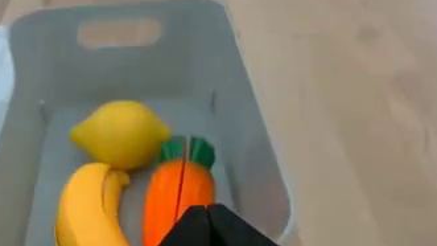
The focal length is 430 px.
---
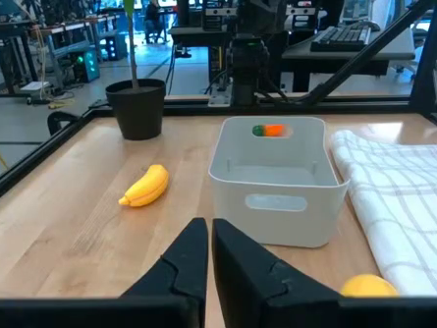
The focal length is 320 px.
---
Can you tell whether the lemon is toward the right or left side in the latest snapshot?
Right
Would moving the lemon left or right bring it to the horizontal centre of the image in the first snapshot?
Right
